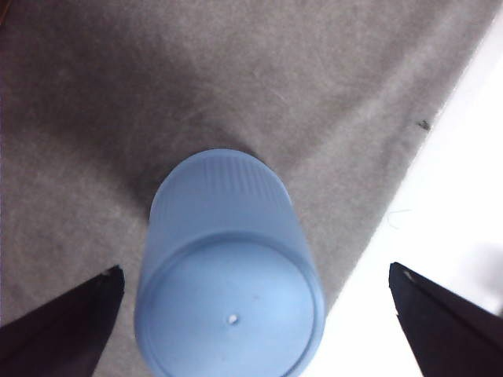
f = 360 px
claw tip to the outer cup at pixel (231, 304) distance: 2.2cm
